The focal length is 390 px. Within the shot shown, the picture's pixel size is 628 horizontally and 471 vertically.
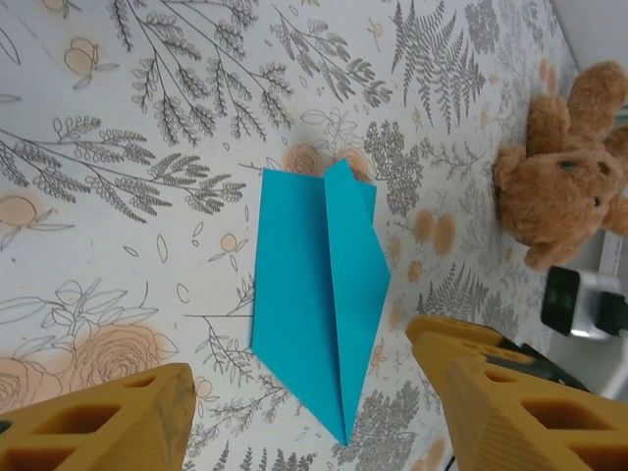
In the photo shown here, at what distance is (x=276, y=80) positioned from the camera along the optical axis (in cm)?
20.8

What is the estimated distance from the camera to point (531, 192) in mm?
391

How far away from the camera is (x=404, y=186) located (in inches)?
11.99

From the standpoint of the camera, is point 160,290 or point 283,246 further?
point 283,246

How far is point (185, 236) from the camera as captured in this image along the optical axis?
0.604 feet

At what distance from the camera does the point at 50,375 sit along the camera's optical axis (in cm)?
15.1

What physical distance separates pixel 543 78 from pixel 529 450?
563 mm

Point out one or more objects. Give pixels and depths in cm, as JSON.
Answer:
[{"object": "plane", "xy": [319, 294], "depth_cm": 24.9}, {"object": "teddy bear", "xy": [564, 186], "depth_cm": 38.2}]

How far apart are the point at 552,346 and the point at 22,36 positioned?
0.823 m

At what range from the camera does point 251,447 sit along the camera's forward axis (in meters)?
0.229

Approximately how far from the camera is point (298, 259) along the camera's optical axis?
0.234 meters

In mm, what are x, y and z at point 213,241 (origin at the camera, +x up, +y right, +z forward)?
(-3, -48, 194)

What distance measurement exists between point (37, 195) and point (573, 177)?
444 millimetres

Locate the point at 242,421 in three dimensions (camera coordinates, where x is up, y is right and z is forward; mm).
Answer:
(-107, -39, 221)

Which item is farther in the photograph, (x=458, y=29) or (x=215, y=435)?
(x=458, y=29)

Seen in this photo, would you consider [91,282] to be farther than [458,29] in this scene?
No

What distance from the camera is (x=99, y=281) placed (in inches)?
6.29

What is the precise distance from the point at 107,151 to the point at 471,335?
0.240 metres
